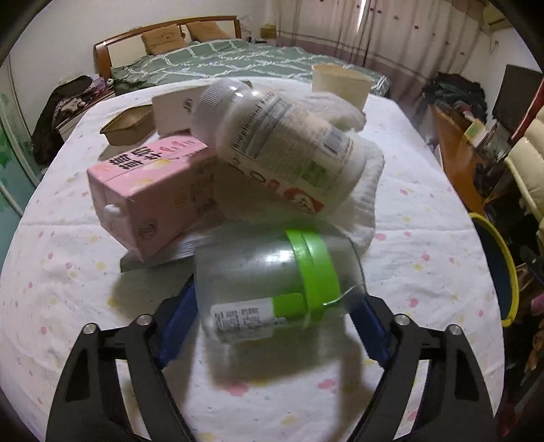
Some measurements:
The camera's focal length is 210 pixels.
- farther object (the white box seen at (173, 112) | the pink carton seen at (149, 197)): the white box
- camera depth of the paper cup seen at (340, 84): 14.7 cm
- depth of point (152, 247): 9.0 cm
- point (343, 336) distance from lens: 10.4 cm
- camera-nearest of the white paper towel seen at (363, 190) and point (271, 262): point (271, 262)
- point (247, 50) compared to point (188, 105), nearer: point (188, 105)
